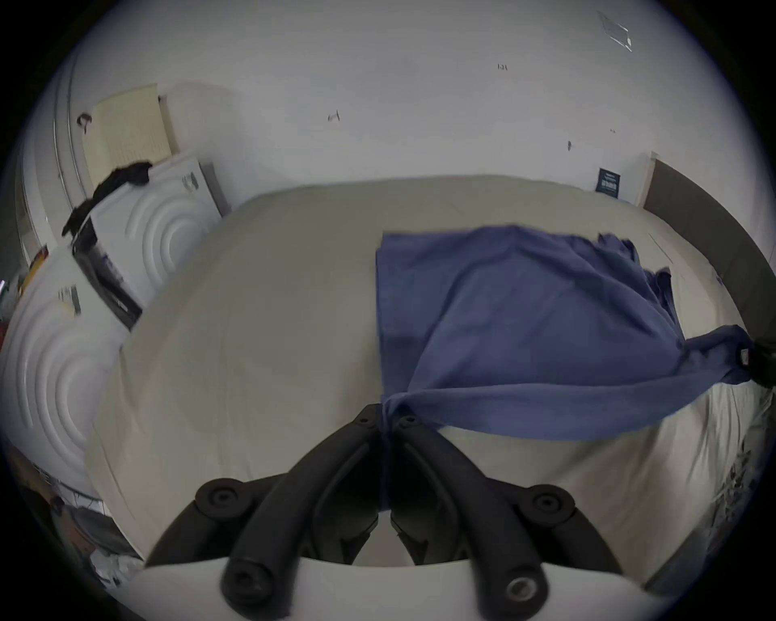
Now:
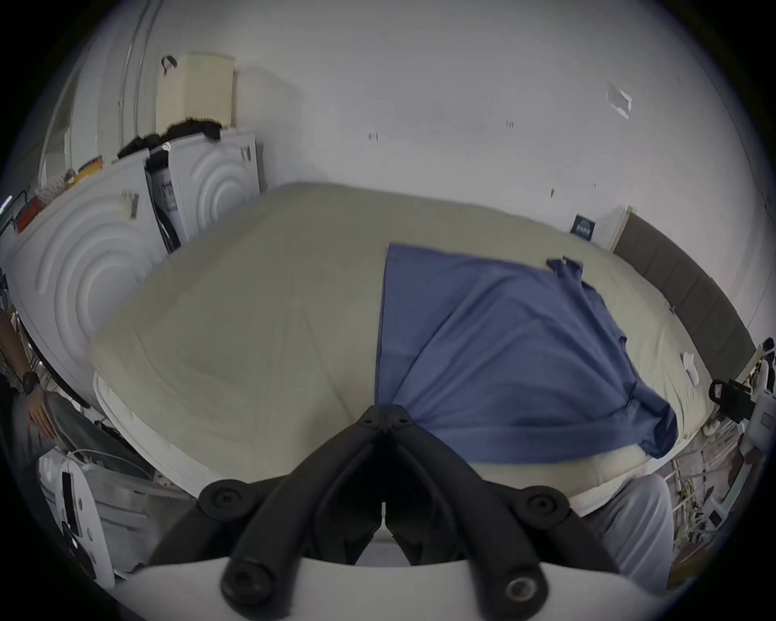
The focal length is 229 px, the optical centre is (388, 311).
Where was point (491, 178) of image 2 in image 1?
[492, 139]
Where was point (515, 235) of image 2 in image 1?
[544, 214]
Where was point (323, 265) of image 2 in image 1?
[261, 358]
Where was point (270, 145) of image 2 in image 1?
[220, 161]
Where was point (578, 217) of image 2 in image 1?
[602, 171]
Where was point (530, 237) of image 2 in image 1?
[562, 212]
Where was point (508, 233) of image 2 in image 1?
[535, 213]
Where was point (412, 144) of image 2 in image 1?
[384, 116]
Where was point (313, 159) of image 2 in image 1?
[271, 163]
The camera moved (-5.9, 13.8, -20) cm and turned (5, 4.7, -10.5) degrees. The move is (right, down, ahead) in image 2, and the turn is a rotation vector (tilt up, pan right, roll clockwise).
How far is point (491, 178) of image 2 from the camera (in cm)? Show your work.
Match in image 1: (492, 139)
Lens distortion: too large to triangulate
Estimated depth ≈ 95.1 cm
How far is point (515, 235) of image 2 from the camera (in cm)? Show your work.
Match in image 1: (544, 214)
Lens distortion: too large to triangulate
Estimated depth ≈ 70.9 cm
